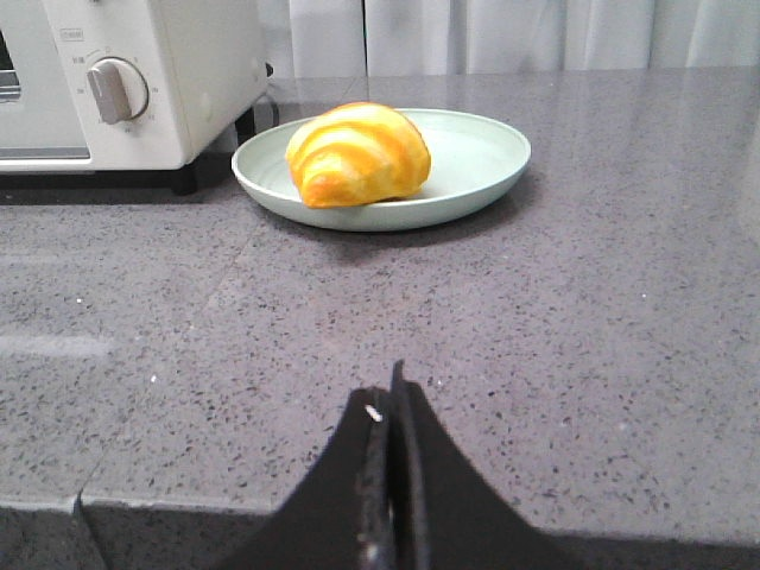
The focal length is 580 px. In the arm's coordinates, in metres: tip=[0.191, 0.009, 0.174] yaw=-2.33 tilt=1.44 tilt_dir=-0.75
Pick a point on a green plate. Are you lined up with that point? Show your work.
Green plate: at (475, 166)
Going straight down, the gripper lands: below the picture
Gap right in the picture ≈ 0.063 m
Gap up in the picture ≈ 0.307 m
Picture right, in the arm's axes = (cos(yaw), sin(yaw)) = (cos(-2.33), sin(-2.33)) = (-0.688, -0.725)
Picture up, in the arm's axes = (-sin(yaw), cos(yaw)) = (0.725, -0.688)
Move = gap right × picture right + gap up × picture up = 0.063 × (-0.688, -0.725) + 0.307 × (0.725, -0.688) = (0.179, -0.257) m
Goal = tip + move = (0.191, 0.009) + (0.179, -0.257) = (0.370, -0.248) m
Length of the move = √(0.179² + (-0.257)²) = 0.313 m
Lined up (within 0.02 m)? 0.313 ≥ 0.02, so no
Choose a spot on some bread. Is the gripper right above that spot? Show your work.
Bread: at (358, 156)
Going straight down, the gripper lands: below the picture
Gap right in the picture ≈ -0.012 m
Gap up in the picture ≈ 0.203 m
Picture right, in the arm's axes = (cos(yaw), sin(yaw)) = (cos(-2.33), sin(-2.33)) = (-0.688, -0.725)
Picture up, in the arm's axes = (-sin(yaw), cos(yaw)) = (0.725, -0.688)
Move = gap right × picture right + gap up × picture up = -0.012 × (-0.688, -0.725) + 0.203 × (0.725, -0.688) = (0.155, -0.131) m
Goal = tip + move = (0.191, 0.009) + (0.155, -0.131) = (0.346, -0.122) m
Length of the move = √(0.155² + (-0.131)²) = 0.203 m
Lined up (within 0.02 m)? 0.203 ≥ 0.02, so no
